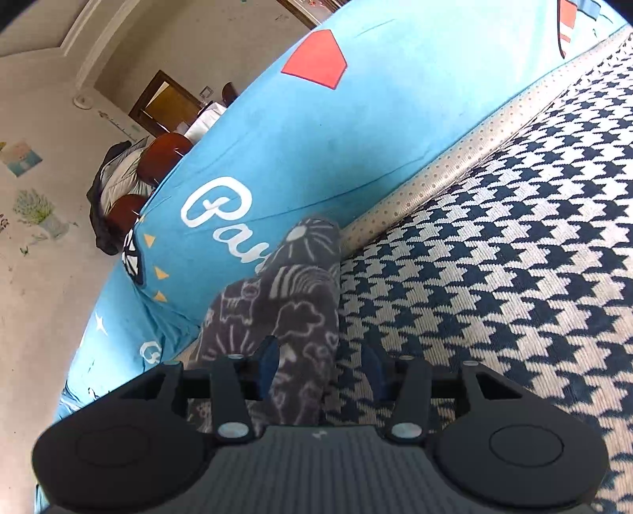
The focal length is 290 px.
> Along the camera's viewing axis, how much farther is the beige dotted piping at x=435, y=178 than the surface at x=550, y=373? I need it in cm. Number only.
11.6
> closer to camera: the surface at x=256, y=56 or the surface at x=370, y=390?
surface at x=370, y=390
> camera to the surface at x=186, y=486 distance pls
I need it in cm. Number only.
3.8
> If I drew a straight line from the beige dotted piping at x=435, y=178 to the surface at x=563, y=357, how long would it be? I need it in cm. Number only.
16.6
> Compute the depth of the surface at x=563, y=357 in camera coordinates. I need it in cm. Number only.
9.6
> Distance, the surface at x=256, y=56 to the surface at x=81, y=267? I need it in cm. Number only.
324.4
